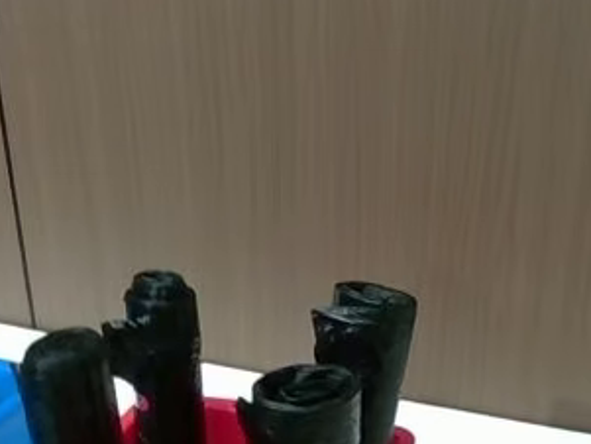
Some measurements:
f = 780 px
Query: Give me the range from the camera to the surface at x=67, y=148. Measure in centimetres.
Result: From where the picture was taken, the surface at x=67, y=148 is about 69.5 centimetres away.
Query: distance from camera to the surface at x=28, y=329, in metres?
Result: Along the camera's viewing axis, the surface at x=28, y=329 is 0.772 metres out.
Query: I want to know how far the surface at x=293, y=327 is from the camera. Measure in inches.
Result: Relative to the camera, the surface at x=293, y=327 sits at a depth of 25.9 inches.
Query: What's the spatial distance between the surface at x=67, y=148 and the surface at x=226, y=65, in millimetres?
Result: The direct distance between the surface at x=67, y=148 and the surface at x=226, y=65 works out to 174 millimetres.
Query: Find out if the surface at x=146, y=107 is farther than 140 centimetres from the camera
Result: No.
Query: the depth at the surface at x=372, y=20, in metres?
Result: From where the picture was taken, the surface at x=372, y=20 is about 0.561 metres away.
